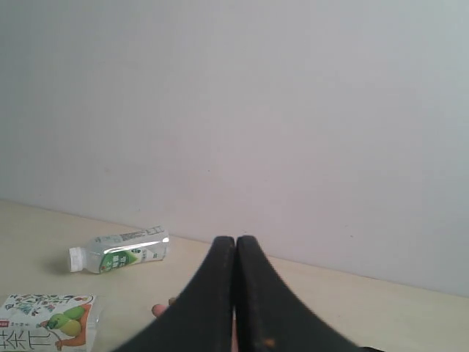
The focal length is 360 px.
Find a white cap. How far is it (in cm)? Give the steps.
Position in the image: (77, 252)
Endpoints: (76, 247), (76, 271)
Span in the image = 271 − 247 = 24 px
Real span ≈ 4.1 cm
Distance = focal length × real span ÷ span in the image = 360 × 4.1 ÷ 24 = 61.5 cm
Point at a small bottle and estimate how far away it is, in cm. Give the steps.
Position in the image: (106, 253)
Endpoints: (115, 235), (121, 266)
Span in the image = √((121 − 115)² + (266 − 235)²) = 32 px
Real span ≈ 5.7 cm
Distance = focal length × real span ÷ span in the image = 360 × 5.7 ÷ 32 = 64.1 cm
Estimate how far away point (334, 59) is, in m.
0.63
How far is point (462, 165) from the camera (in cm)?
62.5
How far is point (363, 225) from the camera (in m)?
0.69
